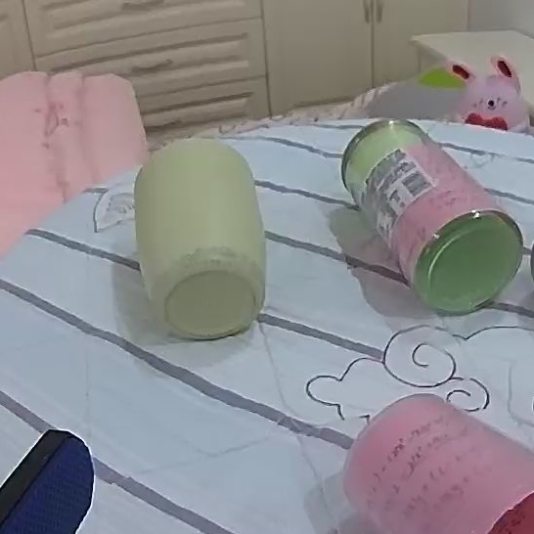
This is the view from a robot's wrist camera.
(1) If you subtract the horizontal image position of the pink translucent cup seen at (473,511) from that of the pale green cup seen at (196,202), measured from the left edge, is the result positive?
Solution: no
(2) The pink translucent cup seen at (473,511) gets reached by a sideways scan starting at the image centre if the scan goes which way, right or left?
Solution: right
(3) Cropping away the upper part of the picture bit by bit, which of the pink translucent cup seen at (473,511) or the pale green cup seen at (196,202) is the last to remain?
Solution: the pink translucent cup
(4) Cutting away the image from the top down, is the pale green cup seen at (196,202) gone before the pink translucent cup seen at (473,511)?
Solution: yes
